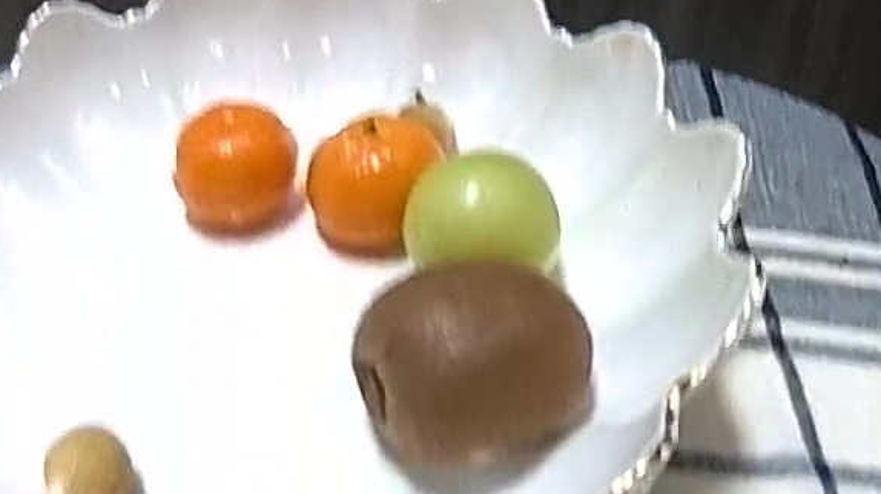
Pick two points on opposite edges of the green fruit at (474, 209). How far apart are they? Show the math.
True span ≈ 4.5 cm
Endpoints: (408, 206), (558, 213)
Span in the image = √((558 − 408)² + (213 − 206)²) = 150 px
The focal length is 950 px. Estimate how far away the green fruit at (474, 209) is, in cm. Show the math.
Depth = focal length × true span ÷ span in the image = 950 × 4.5 ÷ 150 = 28.5 cm
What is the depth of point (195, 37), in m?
0.335
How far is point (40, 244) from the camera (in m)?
0.298
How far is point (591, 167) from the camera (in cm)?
31.5
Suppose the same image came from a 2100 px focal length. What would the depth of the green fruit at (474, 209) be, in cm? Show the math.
Depth = focal length × true span ÷ span in the image = 2100 × 4.5 ÷ 150 = 63.0 cm
